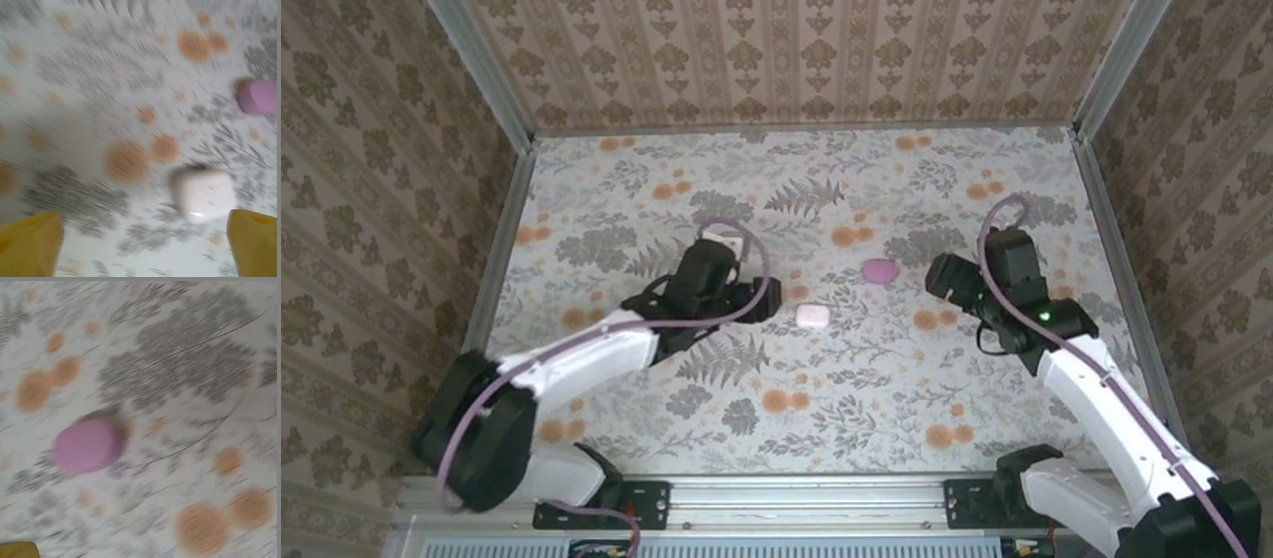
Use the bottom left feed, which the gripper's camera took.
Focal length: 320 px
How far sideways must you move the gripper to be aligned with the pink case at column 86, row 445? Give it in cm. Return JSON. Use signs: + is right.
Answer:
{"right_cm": -7.0}
